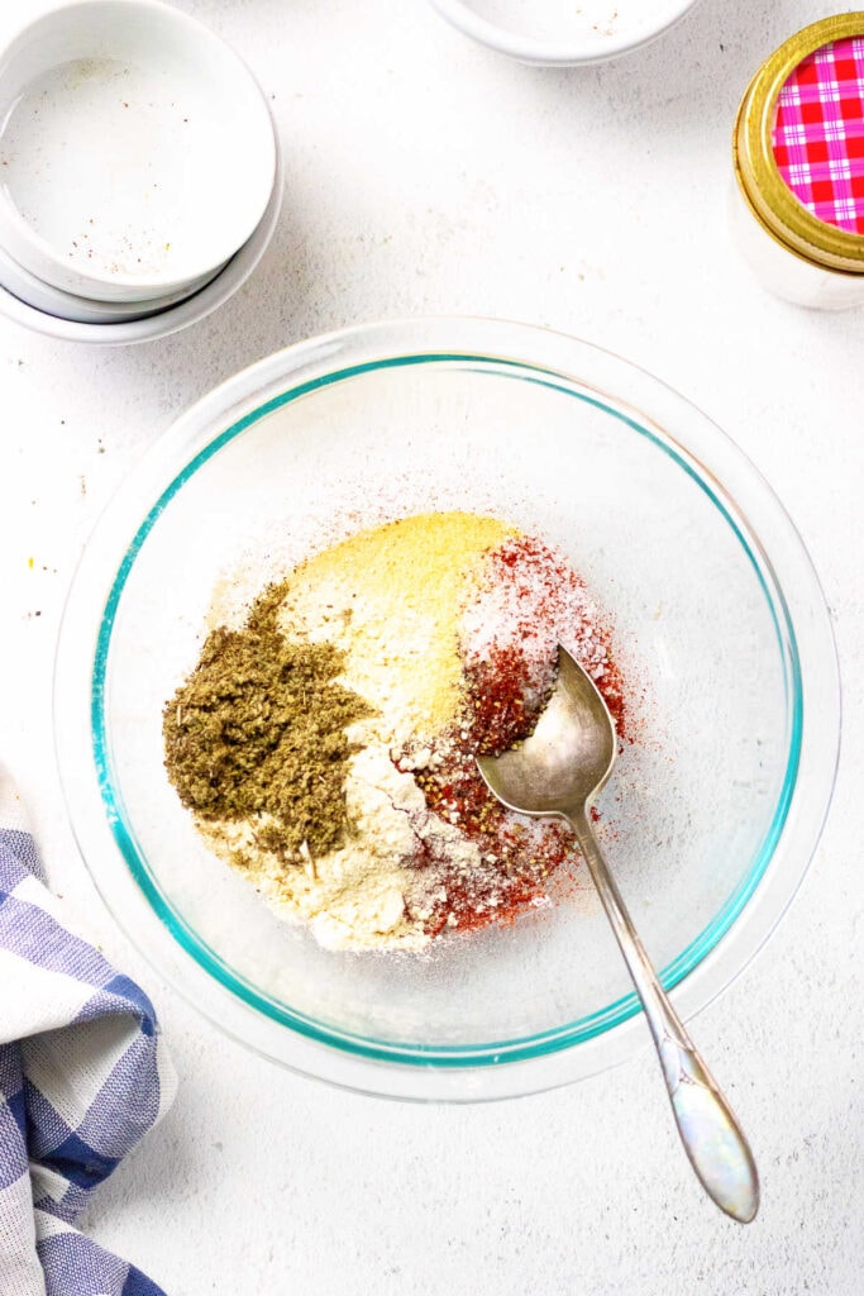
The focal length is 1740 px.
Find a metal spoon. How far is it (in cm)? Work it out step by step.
Pixel: (571, 796)
Edge pixels: (558, 648), (741, 1220)
Size in pixels = √((741 − 558)² + (1220 − 648)²) = 601 px
Actual size ≈ 16.7 cm
Depth = focal length × actual size ÷ size in pixels = 1740 × 16.7 ÷ 601 = 48.3 cm
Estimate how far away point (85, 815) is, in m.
0.491
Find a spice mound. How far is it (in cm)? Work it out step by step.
Pixel: (385, 730)
Edge pixels: (272, 905), (514, 528)
Size in pixels = √((514 − 272)² + (905 − 528)²) = 448 px
Actual size ≈ 12.4 cm
Depth = focal length × actual size ÷ size in pixels = 1740 × 12.4 ÷ 448 = 48.2 cm
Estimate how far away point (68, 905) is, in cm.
51.4
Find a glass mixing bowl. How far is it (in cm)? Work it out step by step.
Pixel: (671, 643)
Edge pixels: (237, 377), (697, 1006)
Size in pixels = √((697 − 237)² + (1006 − 377)²) = 779 px
Actual size ≈ 22.5 cm
Depth = focal length × actual size ÷ size in pixels = 1740 × 22.5 ÷ 779 = 50.3 cm
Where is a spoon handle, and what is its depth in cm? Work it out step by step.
Pixel: (681, 1063)
Edge pixels: (576, 818), (746, 1223)
Size in pixels = √((746 − 576)² + (1223 − 818)²) = 439 px
Actual size ≈ 11.1 cm
Depth = focal length × actual size ÷ size in pixels = 1740 × 11.1 ÷ 439 = 44.0 cm
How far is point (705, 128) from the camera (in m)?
0.527
